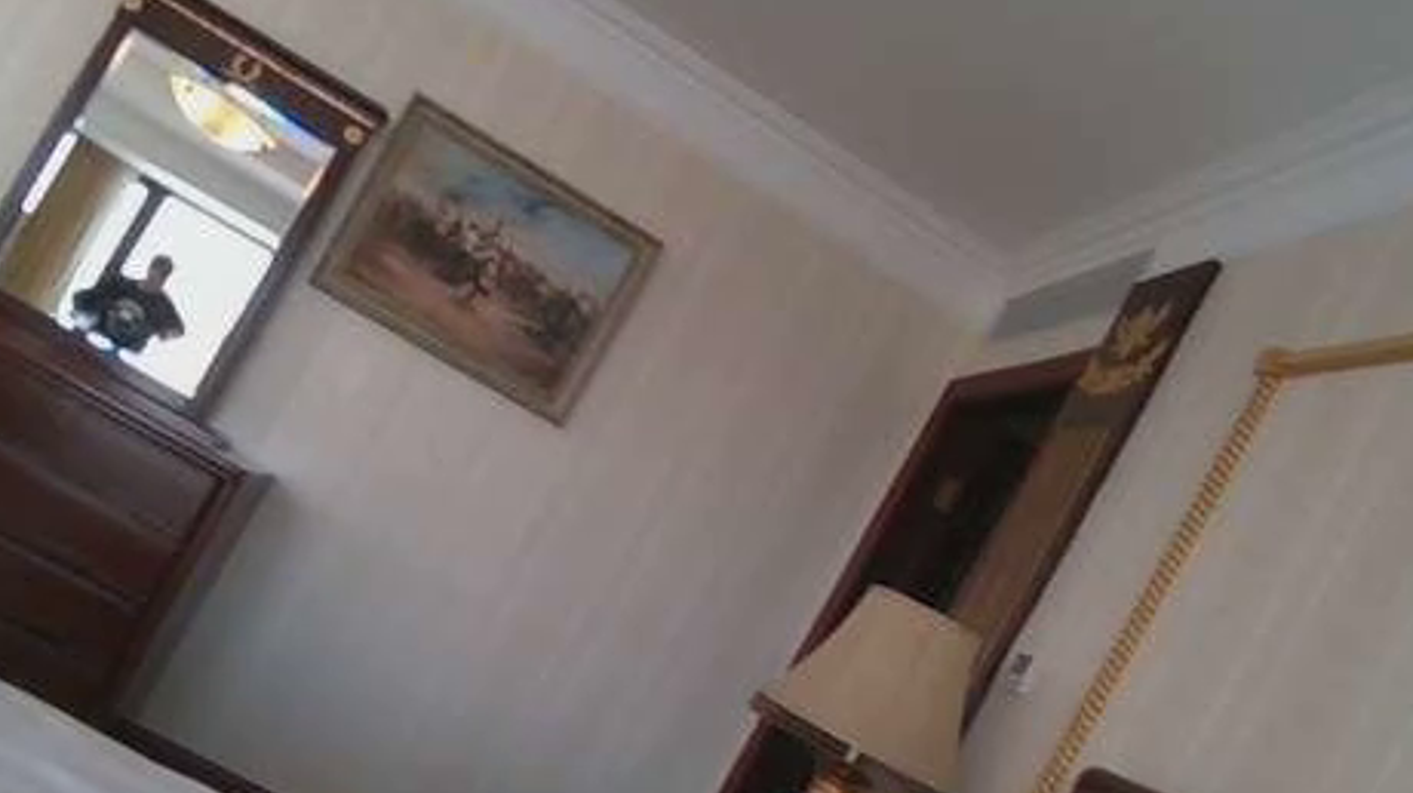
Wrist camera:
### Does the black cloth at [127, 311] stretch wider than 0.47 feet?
yes

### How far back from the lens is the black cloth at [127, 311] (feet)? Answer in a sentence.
It's about 10.4 feet away.

